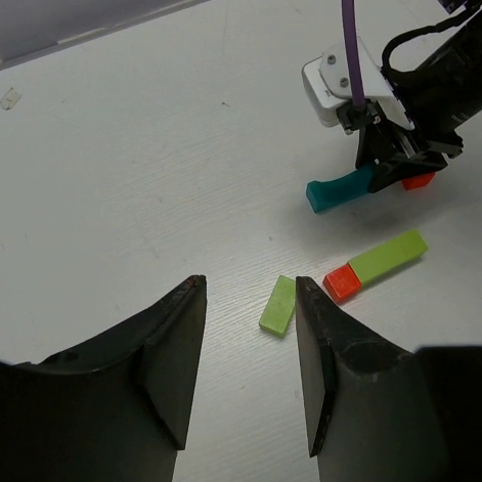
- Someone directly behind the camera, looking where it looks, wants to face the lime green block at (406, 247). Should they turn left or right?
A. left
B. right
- B
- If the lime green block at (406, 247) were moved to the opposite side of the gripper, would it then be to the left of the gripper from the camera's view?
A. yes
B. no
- A
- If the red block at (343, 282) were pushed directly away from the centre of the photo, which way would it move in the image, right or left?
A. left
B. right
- B
